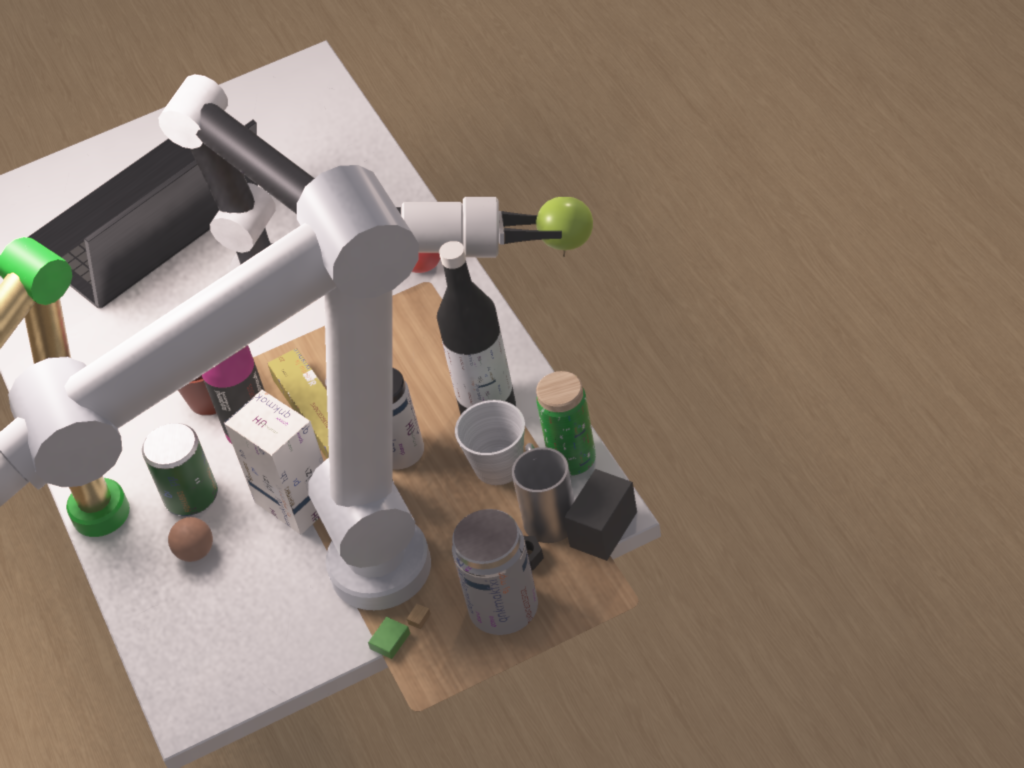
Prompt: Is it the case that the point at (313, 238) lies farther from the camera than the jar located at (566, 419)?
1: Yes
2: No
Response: 2

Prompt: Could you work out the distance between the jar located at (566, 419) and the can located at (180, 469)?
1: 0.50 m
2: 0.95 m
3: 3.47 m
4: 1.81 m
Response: 1

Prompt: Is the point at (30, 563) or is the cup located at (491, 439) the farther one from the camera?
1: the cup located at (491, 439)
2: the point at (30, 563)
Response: 2

